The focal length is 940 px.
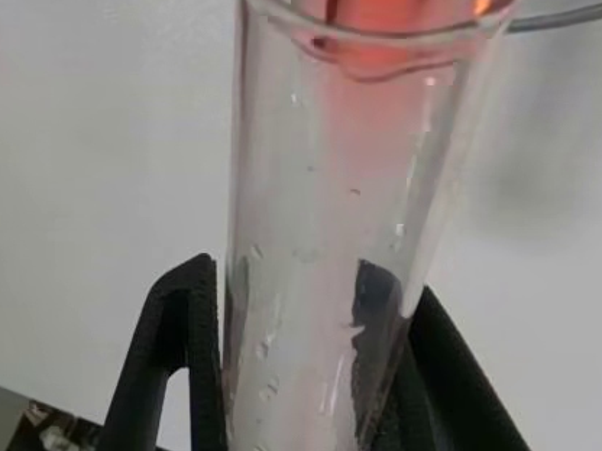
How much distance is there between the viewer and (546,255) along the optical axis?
218 millimetres

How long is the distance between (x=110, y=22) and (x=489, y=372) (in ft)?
0.48

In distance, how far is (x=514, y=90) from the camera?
0.18 meters

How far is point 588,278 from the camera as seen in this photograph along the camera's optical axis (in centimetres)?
22.0

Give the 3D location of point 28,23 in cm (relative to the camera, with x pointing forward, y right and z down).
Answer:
(21.3, -6.2, -4.6)

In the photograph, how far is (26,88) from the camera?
236 millimetres

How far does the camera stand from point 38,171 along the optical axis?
270mm

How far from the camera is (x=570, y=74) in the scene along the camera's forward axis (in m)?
0.17

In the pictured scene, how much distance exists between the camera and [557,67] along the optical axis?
0.17 metres

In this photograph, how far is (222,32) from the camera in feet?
0.64

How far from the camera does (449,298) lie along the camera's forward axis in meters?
0.25

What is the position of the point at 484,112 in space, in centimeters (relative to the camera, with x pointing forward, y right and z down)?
(18.6, 3.5, -2.1)

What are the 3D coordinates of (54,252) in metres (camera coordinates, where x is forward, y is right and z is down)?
(0.314, -0.085, 0.009)
